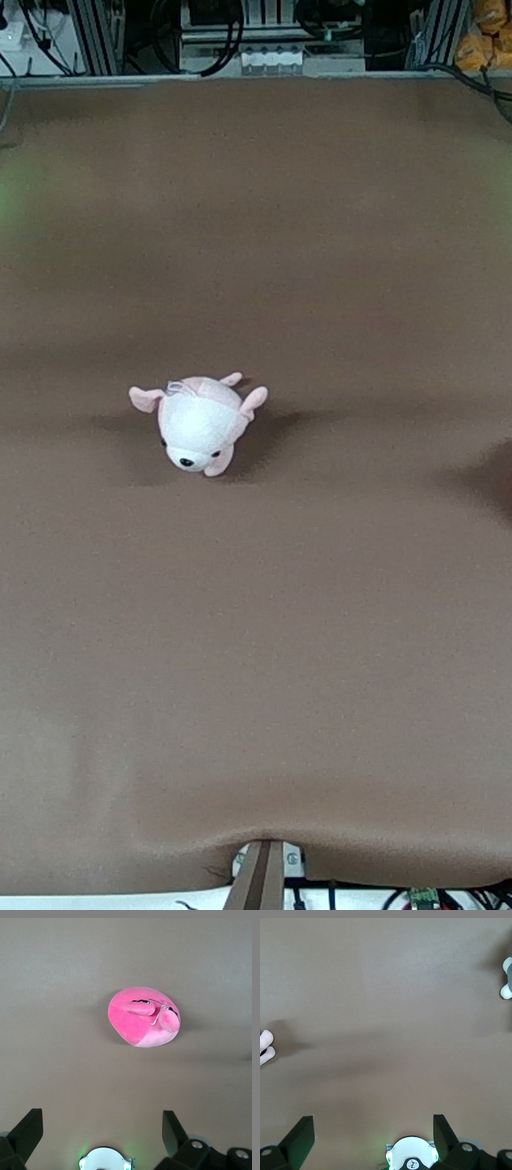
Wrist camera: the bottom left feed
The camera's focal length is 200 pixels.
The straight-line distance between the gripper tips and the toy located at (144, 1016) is 11.8 inches.
